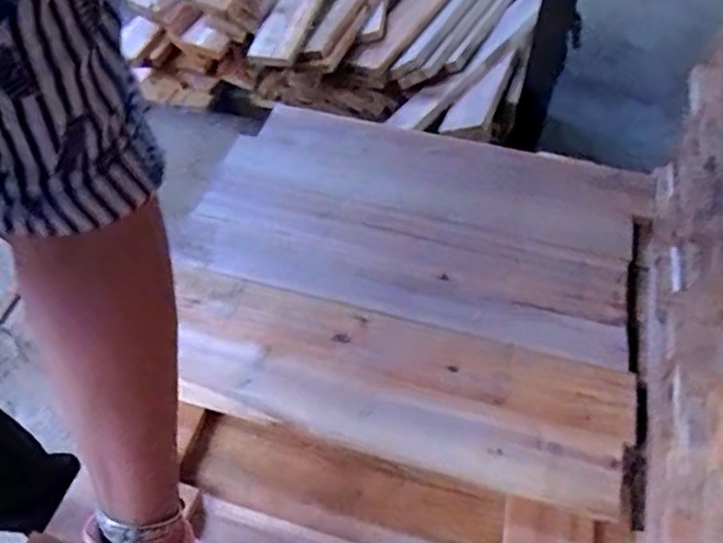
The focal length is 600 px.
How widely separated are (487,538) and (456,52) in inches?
30.76

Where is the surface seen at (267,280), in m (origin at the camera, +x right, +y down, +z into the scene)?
(-0.106, 0.010, 0.676)

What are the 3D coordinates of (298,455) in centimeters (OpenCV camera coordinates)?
(-6.1, 17.9, 58.3)

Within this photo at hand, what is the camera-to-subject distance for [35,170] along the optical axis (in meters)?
0.287

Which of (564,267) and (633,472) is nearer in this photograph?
(633,472)

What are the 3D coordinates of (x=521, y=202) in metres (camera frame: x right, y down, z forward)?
(0.208, -0.090, 0.778)

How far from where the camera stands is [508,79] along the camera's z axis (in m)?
1.019

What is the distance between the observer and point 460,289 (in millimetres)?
683

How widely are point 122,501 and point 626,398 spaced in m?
0.462

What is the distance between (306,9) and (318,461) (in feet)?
2.682

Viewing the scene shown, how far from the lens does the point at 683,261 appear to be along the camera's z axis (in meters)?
0.657

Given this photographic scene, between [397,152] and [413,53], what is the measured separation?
1.182ft

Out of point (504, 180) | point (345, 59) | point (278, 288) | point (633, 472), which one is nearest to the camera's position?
point (633, 472)

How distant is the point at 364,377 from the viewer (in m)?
0.599

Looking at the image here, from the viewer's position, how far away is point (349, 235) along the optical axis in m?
0.727

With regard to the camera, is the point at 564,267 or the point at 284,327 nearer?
the point at 284,327

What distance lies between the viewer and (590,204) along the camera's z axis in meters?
0.786

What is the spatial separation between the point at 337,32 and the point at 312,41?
52mm

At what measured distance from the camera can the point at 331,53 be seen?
3.348 feet

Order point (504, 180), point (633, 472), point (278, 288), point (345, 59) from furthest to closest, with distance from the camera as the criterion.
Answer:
point (345, 59)
point (504, 180)
point (278, 288)
point (633, 472)

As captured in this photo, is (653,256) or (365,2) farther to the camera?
(365,2)

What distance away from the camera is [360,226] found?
2.410ft

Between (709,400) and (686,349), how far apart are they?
0.305 feet
